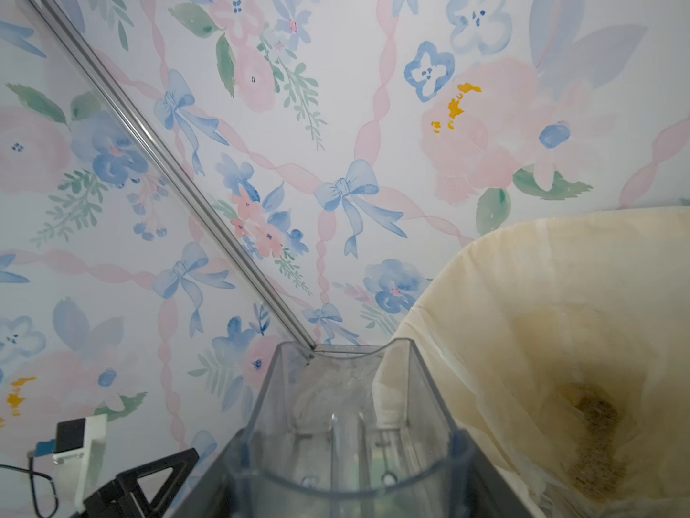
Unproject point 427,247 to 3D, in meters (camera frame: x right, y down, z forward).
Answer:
(0.145, -0.019, 0.563)

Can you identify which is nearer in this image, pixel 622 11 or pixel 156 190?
pixel 622 11

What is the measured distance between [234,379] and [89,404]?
28.0 centimetres

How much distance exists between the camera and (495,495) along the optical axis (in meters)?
0.067

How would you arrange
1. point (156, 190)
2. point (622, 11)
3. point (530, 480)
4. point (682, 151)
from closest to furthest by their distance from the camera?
point (530, 480)
point (622, 11)
point (682, 151)
point (156, 190)

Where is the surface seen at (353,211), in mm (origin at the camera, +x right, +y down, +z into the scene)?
(15, -83, 602)

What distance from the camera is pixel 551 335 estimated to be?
0.351m

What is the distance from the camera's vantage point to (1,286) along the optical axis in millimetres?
553

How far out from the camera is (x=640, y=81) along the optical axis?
0.308 meters

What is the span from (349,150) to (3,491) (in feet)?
2.439

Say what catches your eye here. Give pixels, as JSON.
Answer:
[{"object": "tray", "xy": [347, 423]}]

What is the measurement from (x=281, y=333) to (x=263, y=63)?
2.075 ft

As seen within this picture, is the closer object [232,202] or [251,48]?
[251,48]

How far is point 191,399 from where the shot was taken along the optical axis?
733 mm

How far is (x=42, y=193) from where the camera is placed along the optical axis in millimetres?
602

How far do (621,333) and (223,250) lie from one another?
0.789 meters

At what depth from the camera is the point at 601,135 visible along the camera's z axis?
349mm

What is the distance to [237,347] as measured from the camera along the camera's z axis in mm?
824
